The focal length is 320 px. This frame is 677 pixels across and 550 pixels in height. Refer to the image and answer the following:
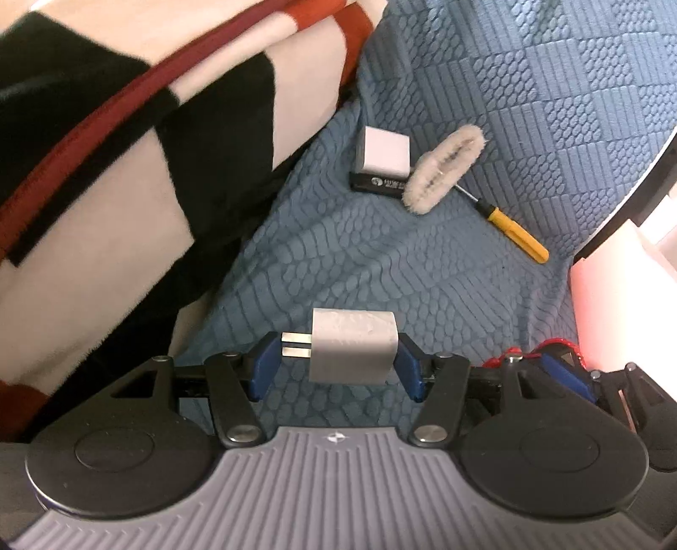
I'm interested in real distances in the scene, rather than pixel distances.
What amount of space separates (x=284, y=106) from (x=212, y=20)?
95mm

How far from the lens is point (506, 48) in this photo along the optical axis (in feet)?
0.724

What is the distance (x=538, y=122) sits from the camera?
262mm

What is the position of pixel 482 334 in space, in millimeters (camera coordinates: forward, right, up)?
(242, 123, -59)

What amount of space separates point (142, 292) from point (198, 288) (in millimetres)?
58

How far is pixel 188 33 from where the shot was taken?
3.88 inches

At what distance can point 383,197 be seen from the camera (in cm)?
30.2

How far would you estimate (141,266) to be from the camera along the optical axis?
0.134 m

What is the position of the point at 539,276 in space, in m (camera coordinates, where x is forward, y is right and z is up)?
(0.311, 0.235, -0.013)

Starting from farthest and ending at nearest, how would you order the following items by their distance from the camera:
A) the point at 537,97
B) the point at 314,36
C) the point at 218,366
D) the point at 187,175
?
the point at 537,97 → the point at 314,36 → the point at 187,175 → the point at 218,366

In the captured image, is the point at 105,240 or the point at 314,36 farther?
the point at 314,36

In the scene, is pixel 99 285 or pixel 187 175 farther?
pixel 187 175

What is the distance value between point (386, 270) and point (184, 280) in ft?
0.490

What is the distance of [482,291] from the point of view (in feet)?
0.886

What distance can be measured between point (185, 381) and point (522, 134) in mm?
364

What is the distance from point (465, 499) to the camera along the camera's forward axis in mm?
41

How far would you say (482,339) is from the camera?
0.241 meters

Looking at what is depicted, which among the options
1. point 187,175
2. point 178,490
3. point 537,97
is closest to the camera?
point 178,490

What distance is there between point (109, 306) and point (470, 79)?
1.153 feet

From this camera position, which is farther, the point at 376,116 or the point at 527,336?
the point at 376,116

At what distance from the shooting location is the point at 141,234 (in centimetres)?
12.6

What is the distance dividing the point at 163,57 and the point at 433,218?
0.276 meters

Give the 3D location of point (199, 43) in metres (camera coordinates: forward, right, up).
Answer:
(0.104, -0.061, 0.099)
